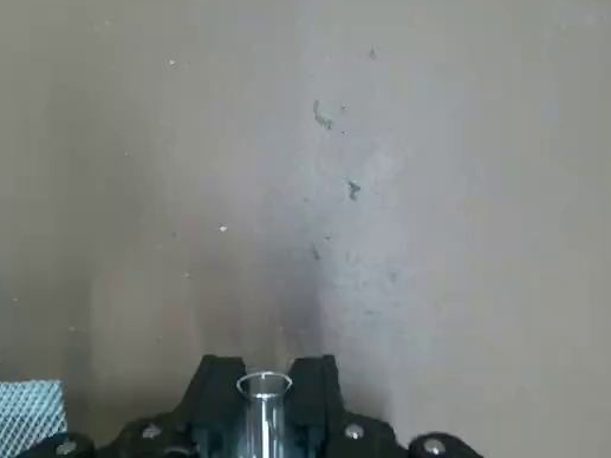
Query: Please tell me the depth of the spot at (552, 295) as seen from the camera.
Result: about 19.7cm
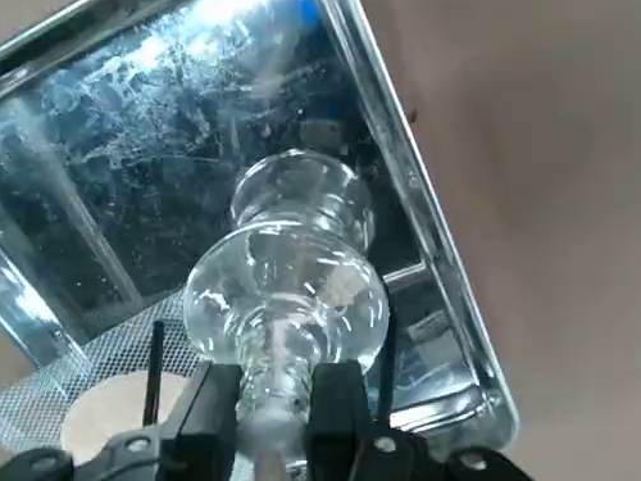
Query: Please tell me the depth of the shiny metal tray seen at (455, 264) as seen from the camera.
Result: about 20.1cm
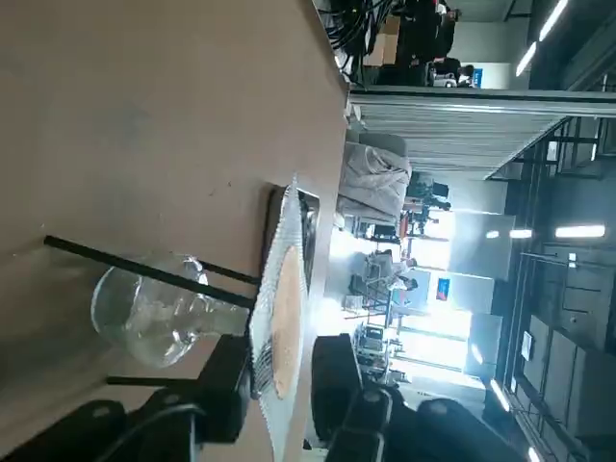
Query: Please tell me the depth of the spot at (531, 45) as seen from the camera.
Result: about 502.1cm
